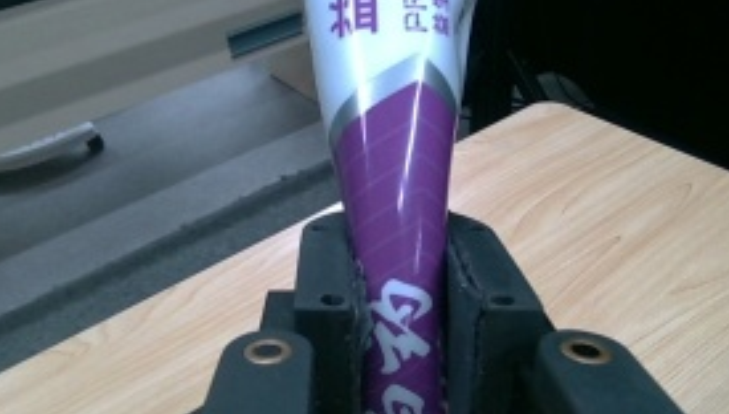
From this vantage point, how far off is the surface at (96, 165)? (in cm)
179.0 centimeters
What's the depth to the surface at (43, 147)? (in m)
1.695 meters
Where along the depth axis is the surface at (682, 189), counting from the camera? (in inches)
19.4 inches
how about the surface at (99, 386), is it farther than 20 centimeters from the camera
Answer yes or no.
yes
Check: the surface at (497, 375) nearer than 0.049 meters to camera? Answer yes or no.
no
